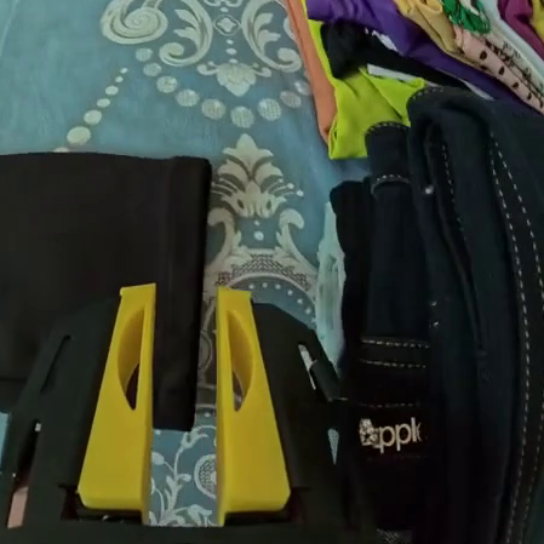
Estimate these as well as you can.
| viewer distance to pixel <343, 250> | 194 millimetres |
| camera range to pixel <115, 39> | 262 millimetres |
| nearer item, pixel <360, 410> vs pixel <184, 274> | Pixel <360, 410> |
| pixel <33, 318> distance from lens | 195 millimetres |
